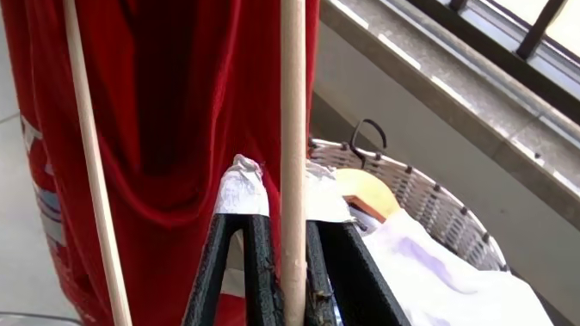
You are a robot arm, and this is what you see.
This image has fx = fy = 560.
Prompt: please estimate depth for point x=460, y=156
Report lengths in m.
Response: It's roughly 0.906 meters from the lens.

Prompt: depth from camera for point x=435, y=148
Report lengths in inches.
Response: I'd estimate 37.0 inches.

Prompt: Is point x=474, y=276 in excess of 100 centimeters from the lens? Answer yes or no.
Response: No.

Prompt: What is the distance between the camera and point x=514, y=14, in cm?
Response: 86.8 centimeters, roughly.

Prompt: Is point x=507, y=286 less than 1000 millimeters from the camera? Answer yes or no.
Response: Yes.

